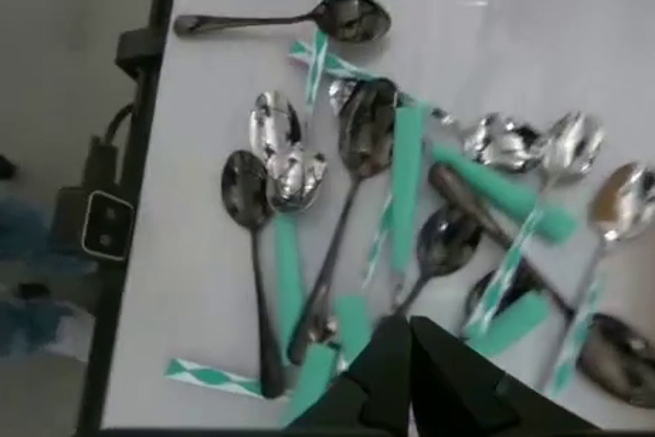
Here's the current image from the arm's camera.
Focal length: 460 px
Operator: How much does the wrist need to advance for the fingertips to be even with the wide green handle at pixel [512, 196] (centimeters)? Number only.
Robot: 20.9
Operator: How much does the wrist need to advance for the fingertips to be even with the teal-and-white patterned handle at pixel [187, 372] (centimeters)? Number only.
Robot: 16.7
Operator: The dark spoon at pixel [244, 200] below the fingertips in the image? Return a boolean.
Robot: False
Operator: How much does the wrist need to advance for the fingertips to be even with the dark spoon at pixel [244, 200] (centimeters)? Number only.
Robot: 22.2
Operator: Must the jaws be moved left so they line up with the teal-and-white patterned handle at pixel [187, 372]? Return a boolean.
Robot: True
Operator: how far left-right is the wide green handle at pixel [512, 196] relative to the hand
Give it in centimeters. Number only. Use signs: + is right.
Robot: 9.1
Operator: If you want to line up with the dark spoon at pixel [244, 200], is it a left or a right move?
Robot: left
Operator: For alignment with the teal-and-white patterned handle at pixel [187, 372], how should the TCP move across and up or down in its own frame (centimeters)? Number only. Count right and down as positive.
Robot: -12.9, 12.8
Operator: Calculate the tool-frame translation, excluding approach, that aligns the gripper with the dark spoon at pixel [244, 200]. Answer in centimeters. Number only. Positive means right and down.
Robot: -9.4, 2.2
